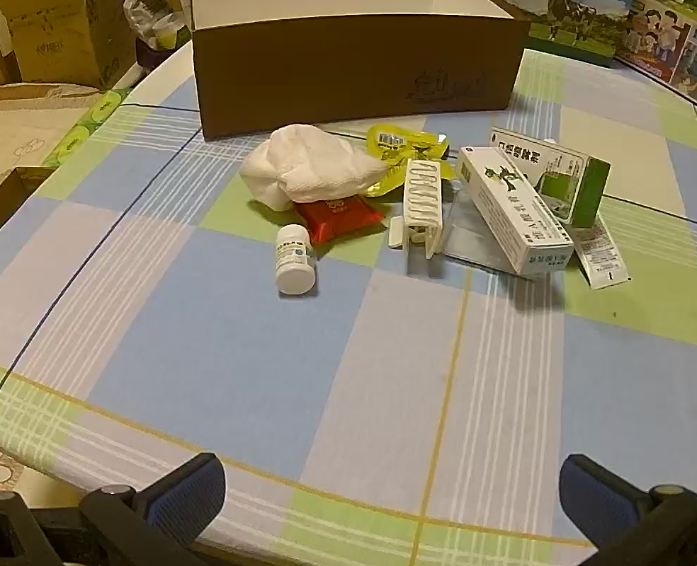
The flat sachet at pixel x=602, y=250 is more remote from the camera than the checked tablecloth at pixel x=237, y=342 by 2.3 in.
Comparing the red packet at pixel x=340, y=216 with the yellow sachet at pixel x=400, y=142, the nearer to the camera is the red packet.
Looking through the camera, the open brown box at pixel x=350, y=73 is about 19.2 in away.
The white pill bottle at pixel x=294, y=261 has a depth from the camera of 14.0 in.
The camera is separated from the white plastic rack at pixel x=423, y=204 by 14.9 in.
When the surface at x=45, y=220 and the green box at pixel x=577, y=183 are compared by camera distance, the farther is the surface at x=45, y=220.
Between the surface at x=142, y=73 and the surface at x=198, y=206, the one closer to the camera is the surface at x=198, y=206.
